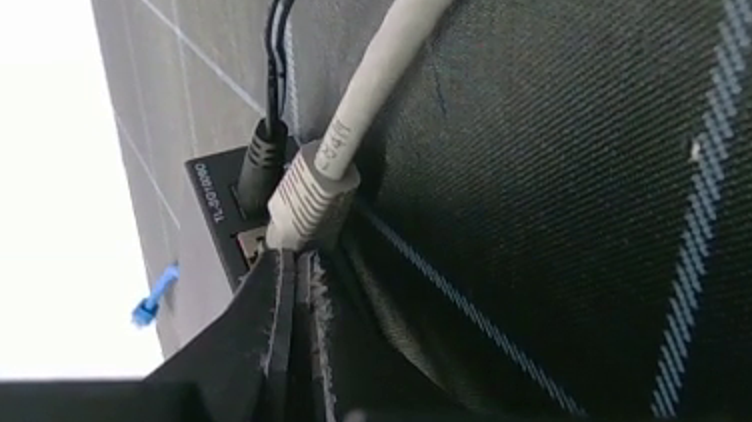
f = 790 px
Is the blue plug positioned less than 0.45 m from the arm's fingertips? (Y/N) Y.
